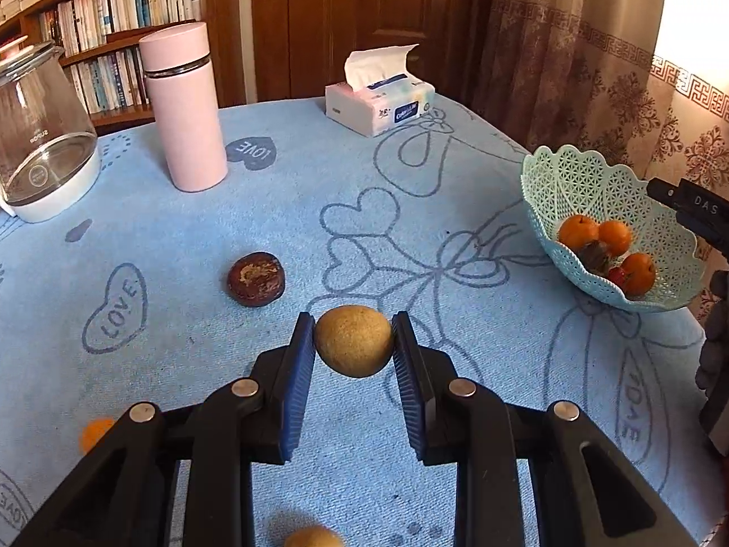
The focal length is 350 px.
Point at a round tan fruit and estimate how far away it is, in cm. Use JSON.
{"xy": [354, 348], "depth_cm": 10.4}
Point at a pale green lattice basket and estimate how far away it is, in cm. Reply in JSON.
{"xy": [571, 178], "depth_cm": 32.4}
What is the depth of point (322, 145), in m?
0.390
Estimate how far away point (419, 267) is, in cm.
26.0
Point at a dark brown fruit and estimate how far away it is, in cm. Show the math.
Location: (256, 279)
Edge pixels: (229, 293), (282, 267)
Size in the image = √((282 − 229)² + (293 − 267)²) = 59 px
Real size ≈ 4.0 cm
Distance = focal length × real size / size in the image = 350 × 4.0 / 59 = 23.7 cm
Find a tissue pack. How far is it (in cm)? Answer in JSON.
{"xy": [379, 96], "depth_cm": 39.7}
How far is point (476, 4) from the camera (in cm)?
94.6
